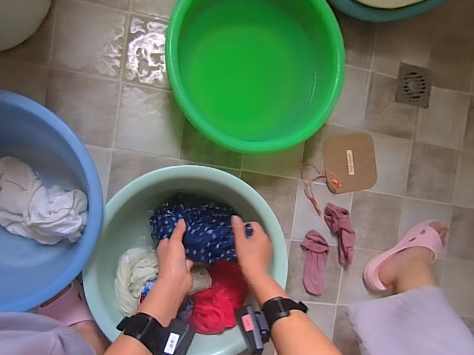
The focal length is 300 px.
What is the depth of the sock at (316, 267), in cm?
73.6
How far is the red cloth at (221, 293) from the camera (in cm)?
63.0
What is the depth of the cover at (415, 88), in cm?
77.4
